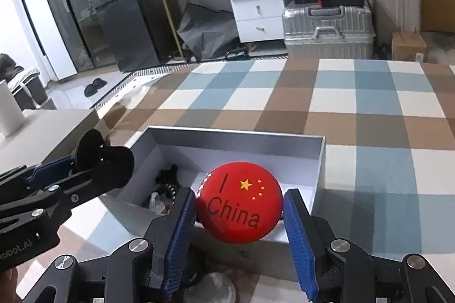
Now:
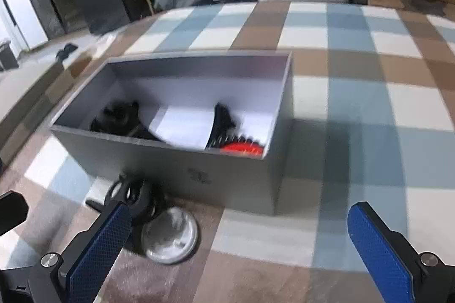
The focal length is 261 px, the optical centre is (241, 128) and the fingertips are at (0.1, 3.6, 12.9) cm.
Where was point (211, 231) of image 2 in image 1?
[248, 294]
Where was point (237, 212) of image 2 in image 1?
[271, 278]
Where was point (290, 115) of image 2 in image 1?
[322, 187]
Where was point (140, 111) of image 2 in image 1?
[178, 173]
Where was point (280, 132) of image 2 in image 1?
[315, 209]
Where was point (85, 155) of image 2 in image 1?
[127, 217]
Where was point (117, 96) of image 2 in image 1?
[157, 159]
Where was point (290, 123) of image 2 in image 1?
[321, 195]
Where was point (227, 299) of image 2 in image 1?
out of view
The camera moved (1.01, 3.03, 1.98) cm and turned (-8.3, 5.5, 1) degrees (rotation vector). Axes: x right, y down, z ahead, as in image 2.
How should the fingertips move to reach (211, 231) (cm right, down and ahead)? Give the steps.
In image 1: (248, 294)
Lens distortion: too large to triangulate
Estimated depth: about 16.3 cm
Right of the camera: about -2.0 cm
Down from the camera: about 6.9 cm
Offset = (right, down, depth) - fingertips = (-2.0, 6.9, 16.3) - (0.1, 3.6, 12.9) = (-2.1, 3.3, 3.4) cm
Would closing now pinch that exact spot? no
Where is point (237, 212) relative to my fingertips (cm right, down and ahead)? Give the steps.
In image 1: (271, 278)
Lens distortion: too large to triangulate
Estimated depth: about 17.1 cm
Right of the camera: about -0.3 cm
Down from the camera: about 5.8 cm
Offset = (right, down, depth) - fingertips = (-0.3, 5.8, 17.1) - (0.1, 3.6, 12.9) = (-0.4, 2.2, 4.2) cm
Would closing now pinch that exact spot? no
